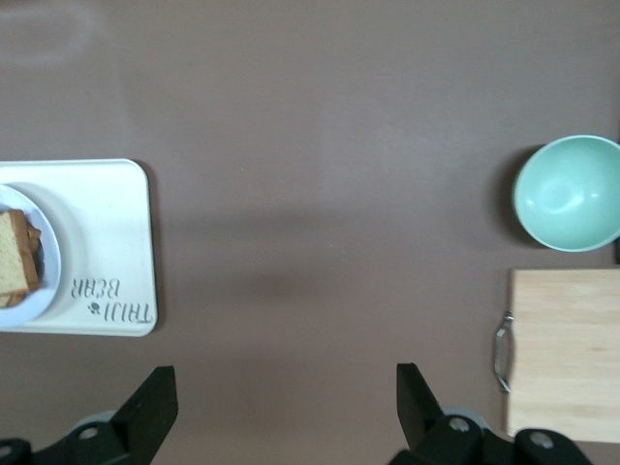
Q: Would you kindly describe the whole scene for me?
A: The view looks down on a brownish-grey surface, with two black gripper fingers at the bottom edge. On the left, a white tray with printed lettering holds a plate of bread. On the right, there is a mint green bowl above a pale wooden board with a metal handle.
Q: What's the camera's distance to the point at 305,137, in centimeters?
A: Roughly 50.8 centimeters
Q: Give the 3D distance separating the plate near 47,261 and the point at 269,103. (in centimeters)
A: Roughly 42.1 centimeters
Q: Along the viewing direction, how far away is the plate near 47,261, in centimeters?
A: Roughly 57.6 centimeters
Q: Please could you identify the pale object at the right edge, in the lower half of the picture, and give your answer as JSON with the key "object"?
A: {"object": "wooden board with a metal handle"}
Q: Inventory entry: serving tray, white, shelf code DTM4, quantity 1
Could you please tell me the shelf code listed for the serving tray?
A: DTM4
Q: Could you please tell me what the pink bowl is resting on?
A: The bowl is mint green, not pink; it's on the brownish-grey surface.
